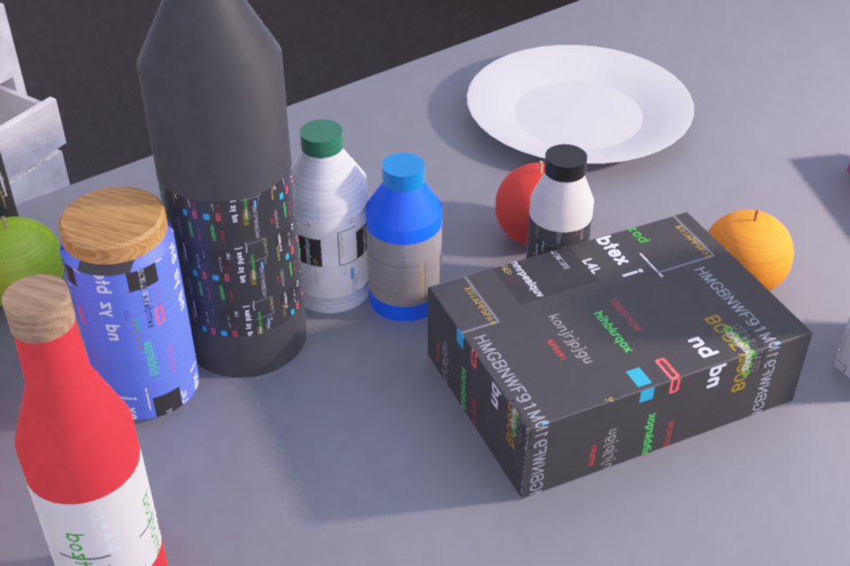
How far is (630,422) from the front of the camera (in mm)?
733

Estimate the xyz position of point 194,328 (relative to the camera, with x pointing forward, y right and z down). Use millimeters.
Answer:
(804, -162, 32)

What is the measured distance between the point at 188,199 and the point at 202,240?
0.103 feet

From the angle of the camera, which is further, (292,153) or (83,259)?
(292,153)

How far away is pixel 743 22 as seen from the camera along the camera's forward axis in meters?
1.230

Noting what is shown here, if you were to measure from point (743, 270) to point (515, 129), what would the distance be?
31.3cm

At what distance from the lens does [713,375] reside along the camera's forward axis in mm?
741

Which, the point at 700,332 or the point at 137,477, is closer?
the point at 137,477

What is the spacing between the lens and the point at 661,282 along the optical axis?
797mm

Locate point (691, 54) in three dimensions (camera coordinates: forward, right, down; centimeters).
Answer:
(117.7, 27.4, -23.5)

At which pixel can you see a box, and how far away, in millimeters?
(611, 349), 745 millimeters

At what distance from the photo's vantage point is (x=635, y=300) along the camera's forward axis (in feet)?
2.569

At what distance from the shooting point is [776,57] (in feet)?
3.844

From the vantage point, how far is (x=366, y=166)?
1.022 m

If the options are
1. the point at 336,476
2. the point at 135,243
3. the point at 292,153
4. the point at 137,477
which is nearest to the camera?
the point at 137,477

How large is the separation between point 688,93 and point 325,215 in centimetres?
43.7

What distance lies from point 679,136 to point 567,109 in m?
0.118

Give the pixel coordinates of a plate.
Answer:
(581, 102)

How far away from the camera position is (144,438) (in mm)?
775
